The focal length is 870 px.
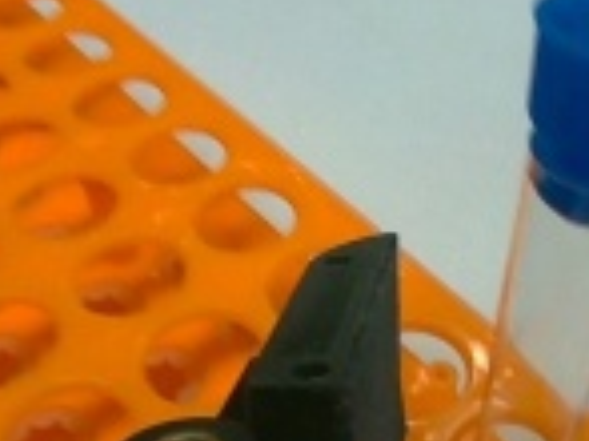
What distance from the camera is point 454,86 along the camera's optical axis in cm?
27.2

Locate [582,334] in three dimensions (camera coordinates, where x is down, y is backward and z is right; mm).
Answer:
(13, -93, 32)

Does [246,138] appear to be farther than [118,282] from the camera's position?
Yes

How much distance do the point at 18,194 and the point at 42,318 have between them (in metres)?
0.031

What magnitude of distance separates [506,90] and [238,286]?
15.1cm

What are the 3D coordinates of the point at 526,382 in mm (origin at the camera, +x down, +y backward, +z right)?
(20, -102, 28)

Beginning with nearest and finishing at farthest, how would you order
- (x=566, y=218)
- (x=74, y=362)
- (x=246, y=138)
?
(x=566, y=218), (x=74, y=362), (x=246, y=138)

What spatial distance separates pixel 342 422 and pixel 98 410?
71 millimetres

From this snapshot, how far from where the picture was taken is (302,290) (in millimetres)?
89

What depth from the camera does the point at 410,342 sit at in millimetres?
144

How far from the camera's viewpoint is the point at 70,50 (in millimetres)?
207

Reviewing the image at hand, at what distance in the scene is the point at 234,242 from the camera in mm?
161

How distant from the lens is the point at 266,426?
0.074 metres

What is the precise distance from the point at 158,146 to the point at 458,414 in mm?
84

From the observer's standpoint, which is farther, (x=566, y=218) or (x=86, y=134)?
(x=86, y=134)

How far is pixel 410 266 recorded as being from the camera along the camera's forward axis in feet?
0.491

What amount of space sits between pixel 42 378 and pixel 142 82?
3.12 inches

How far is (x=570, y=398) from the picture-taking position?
3.99 inches

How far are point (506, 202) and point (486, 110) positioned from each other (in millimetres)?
42

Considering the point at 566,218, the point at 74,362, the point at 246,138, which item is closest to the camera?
the point at 566,218

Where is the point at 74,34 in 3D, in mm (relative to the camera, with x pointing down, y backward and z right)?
(-41, -211, -47)

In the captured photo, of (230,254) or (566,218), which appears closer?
(566,218)

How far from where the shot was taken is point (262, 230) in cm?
16.4
